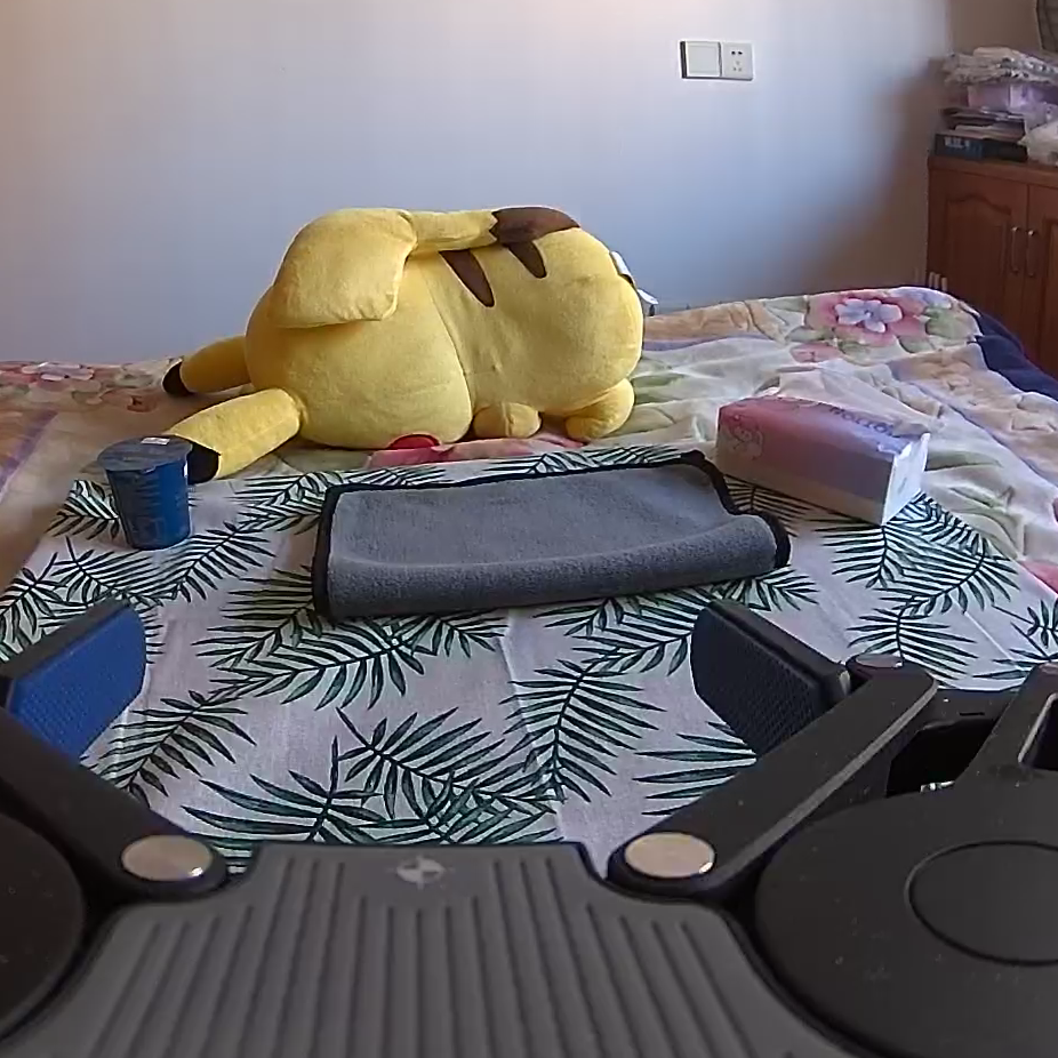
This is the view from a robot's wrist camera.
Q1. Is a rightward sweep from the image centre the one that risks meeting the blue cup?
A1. no

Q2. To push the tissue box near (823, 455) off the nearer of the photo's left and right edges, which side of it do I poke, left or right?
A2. left

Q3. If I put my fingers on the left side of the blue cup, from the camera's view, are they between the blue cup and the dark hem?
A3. no

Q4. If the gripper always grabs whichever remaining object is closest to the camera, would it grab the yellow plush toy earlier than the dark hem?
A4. no

